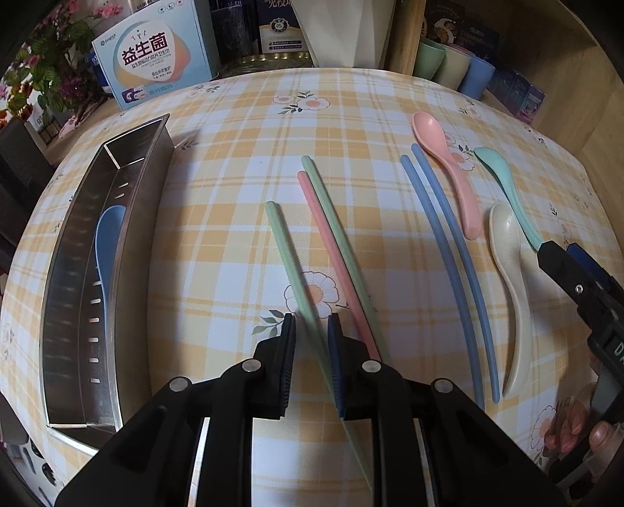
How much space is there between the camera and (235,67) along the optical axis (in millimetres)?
394

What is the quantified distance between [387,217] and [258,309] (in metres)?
0.109

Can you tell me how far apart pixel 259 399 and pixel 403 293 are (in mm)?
108

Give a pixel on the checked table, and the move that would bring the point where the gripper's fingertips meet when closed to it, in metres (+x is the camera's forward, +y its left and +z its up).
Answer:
(242, 175), offset (0.056, 0.057, 0.104)

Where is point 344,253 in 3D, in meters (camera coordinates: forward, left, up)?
(0.152, -0.022, 0.004)

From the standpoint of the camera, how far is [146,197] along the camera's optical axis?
14.9 cm

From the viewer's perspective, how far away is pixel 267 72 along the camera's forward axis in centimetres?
30.3

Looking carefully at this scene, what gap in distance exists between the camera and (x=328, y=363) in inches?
4.83

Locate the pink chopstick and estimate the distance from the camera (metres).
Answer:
(332, 254), 0.152 metres

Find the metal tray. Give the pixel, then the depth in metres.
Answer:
[129, 249], 0.119 metres

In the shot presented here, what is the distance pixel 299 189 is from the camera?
0.177 meters

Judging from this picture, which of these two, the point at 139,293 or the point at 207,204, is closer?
the point at 139,293

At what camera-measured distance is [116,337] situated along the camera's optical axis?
8.9cm

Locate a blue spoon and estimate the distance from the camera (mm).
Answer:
(105, 242), 137 mm

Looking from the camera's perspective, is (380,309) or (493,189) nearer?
(380,309)

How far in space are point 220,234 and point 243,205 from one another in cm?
2.9

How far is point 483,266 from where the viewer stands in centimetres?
14.7

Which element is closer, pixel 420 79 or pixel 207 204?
pixel 207 204

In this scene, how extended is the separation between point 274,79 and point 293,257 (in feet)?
0.995

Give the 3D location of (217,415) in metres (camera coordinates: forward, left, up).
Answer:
(0.052, 0.026, -0.043)

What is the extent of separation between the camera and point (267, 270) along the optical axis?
148 millimetres
